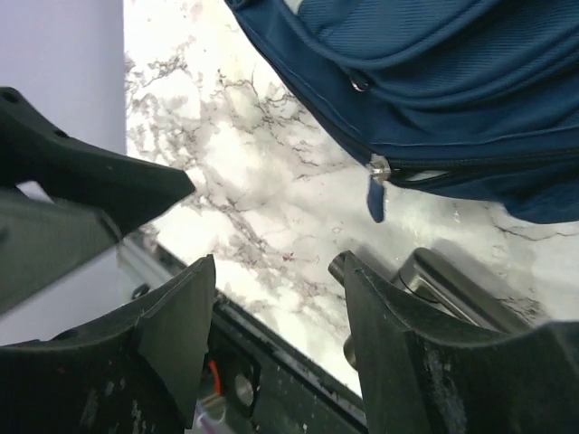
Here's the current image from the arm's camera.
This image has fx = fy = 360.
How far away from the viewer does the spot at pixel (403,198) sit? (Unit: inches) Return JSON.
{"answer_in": 8.3}

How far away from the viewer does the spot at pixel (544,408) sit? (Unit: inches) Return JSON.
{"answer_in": 1.4}

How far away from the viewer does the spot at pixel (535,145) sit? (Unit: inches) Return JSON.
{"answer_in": 4.2}

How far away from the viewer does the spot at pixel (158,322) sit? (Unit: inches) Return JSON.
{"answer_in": 3.4}

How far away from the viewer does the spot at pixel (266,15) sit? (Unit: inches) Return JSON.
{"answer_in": 8.4}

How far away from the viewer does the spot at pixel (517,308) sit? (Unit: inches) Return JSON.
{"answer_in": 6.8}

